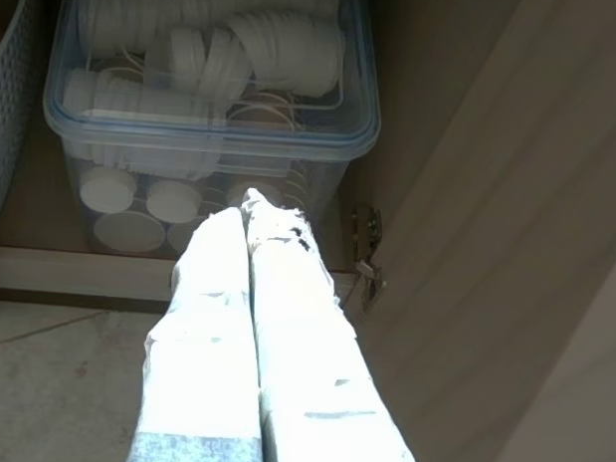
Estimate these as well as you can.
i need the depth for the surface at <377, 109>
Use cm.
About 59.4 cm from the camera.
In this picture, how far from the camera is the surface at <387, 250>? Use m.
About 0.607 m.
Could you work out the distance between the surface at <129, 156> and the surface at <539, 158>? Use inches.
13.3 in
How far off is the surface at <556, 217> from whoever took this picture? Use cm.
Its depth is about 36.8 cm.
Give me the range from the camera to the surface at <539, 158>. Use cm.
It's roughly 38.6 cm from the lens.
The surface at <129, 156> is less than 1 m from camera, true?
yes
